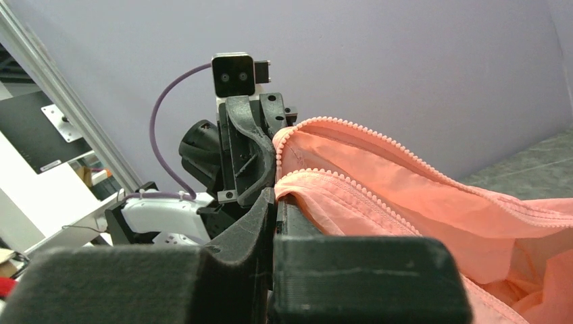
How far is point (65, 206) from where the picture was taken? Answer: 283.2 cm
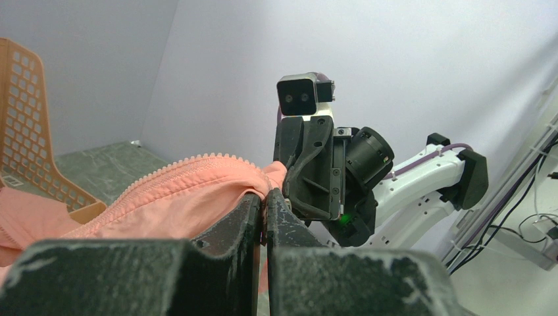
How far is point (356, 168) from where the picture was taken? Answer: 34.9 cm
